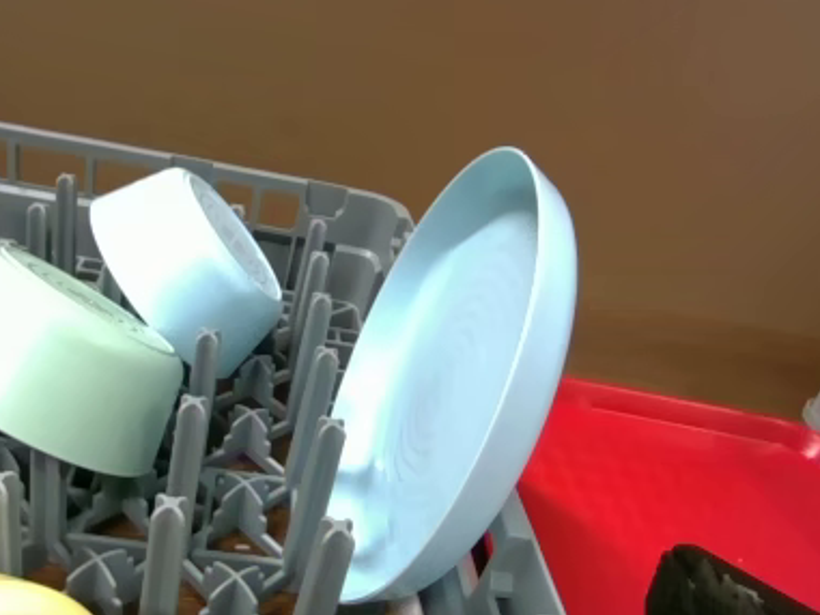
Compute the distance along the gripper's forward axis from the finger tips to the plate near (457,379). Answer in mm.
about 188 millimeters
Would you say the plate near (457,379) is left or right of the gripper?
right
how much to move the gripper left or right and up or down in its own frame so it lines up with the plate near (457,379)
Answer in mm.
59 millimeters right / 75 millimeters down
